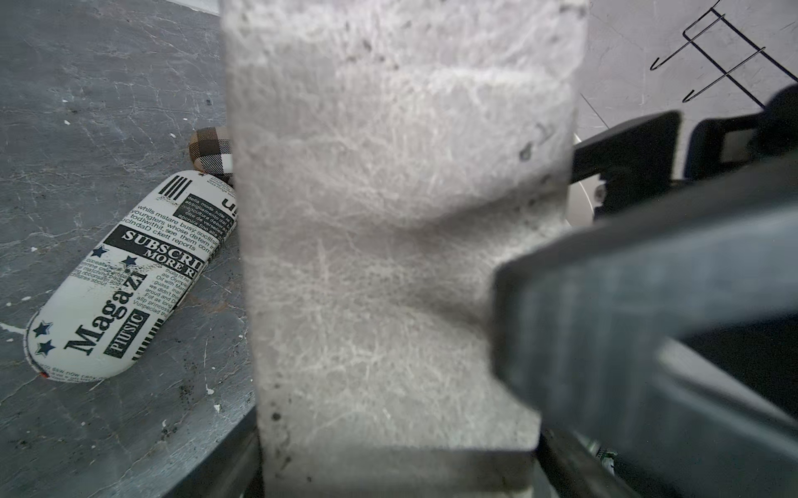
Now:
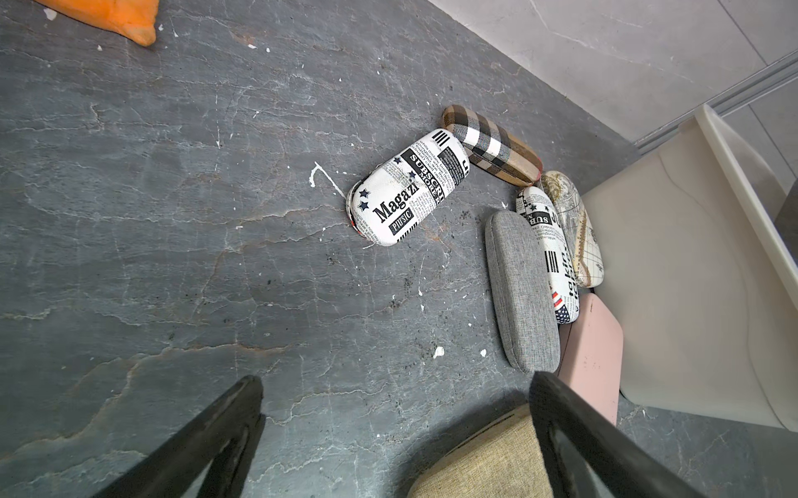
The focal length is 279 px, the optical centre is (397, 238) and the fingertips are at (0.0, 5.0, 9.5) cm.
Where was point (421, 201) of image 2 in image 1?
[156, 288]
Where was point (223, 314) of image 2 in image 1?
out of view
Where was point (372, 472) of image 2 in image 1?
out of view
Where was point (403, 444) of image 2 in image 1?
out of view
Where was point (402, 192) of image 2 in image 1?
[115, 295]
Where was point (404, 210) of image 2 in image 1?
[127, 317]
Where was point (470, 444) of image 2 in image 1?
out of view
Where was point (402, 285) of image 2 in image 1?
[177, 399]
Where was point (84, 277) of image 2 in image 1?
out of view
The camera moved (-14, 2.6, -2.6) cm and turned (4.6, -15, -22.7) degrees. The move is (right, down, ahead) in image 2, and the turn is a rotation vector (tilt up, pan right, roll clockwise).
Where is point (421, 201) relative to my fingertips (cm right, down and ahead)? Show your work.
In image 1: (156, 288)
Lens distortion: small
Without the rotation = (156, 288) rotated by (-4.6, 15, 22.7) degrees = (256, 232)
Disparity in x = 256 - 421 = -165 px
Pixels from centre = 256 - 397 = -141 px
Depth = (focal length × move right - pixels from centre × move ahead) / disparity = (279 × (-14) - (-141) × (-2.6)) / (-165) = (-3906 - 366.6) / (-165) = -4272.6 / (-165) = 25.9 cm
Right of the camera ≈ 2.2 cm
Down from the camera ≈ -3.2 cm
Offset = (right, down, depth) - fingertips = (2.2, -3.2, 25.9) - (0.0, 5.0, 9.5) = (2.2, -8.2, 16.4) cm
Between the fingers? no
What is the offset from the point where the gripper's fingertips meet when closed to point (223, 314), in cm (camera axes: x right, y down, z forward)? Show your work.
In image 1: out of view, so can't triangulate
Depth by eye ≈ 18.5 cm
Right of the camera ≈ -11.6 cm
Down from the camera ≈ 4.7 cm
Offset = (right, down, depth) - fingertips = (-11.6, 4.7, 18.5) - (0.0, 5.0, 9.5) = (-11.6, -0.3, 9.0) cm
Between the fingers? no
